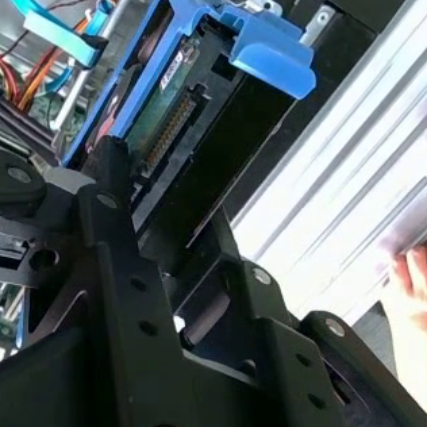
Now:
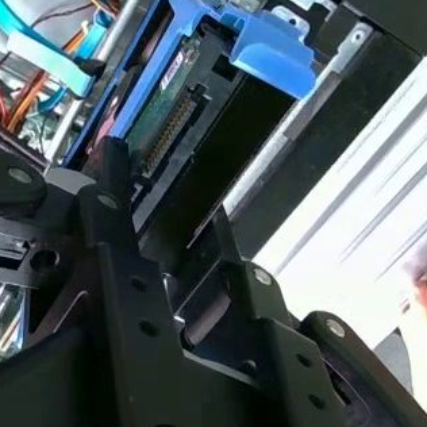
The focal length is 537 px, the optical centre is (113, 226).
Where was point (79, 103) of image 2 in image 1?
[84, 76]
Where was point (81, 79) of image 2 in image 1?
[87, 51]
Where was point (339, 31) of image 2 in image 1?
[307, 13]
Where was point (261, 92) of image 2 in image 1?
on the gripper
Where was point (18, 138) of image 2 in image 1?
[27, 116]
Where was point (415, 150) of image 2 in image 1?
[392, 131]
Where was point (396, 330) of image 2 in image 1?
[377, 303]
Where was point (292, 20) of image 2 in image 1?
[267, 4]
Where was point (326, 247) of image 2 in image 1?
[311, 224]
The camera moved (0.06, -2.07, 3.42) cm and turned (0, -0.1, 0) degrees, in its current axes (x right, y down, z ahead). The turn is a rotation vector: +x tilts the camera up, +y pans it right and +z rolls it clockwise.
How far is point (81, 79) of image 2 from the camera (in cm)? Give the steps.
Match in image 1: (87, 51)
Lens distortion: small
Corrected for the turn = (87, 51) rotated by (0, 0.1, 0) degrees = (88, 51)
Parallax in y = 51 - 79 = -28 px
Pixels from centre = 51 - 226 = -175 px
Depth = (focal length * move down - pixels from centre * move ahead) / parallax = (537 * (-2.07) - (-175) * 3.42) / (-28) = (-1111.59 - (-598.5)) / (-28) = -513.09 / (-28) = 18.3 cm
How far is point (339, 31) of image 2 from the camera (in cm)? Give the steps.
Match in image 1: (307, 13)
Lens distortion: small
Corrected for the turn = (307, 13) rotated by (0, 0.1, 0) degrees = (308, 13)
Parallax in x = 308 - 339 = -31 px
Pixels from centre = 308 - 113 = 195 px
Depth = (focal length * move right - pixels from centre * move ahead) / parallax = (537 * 0.06 - 195 * 3.42) / (-31) = (32.22 - 666.9) / (-31) = -634.68 / (-31) = 20.5 cm
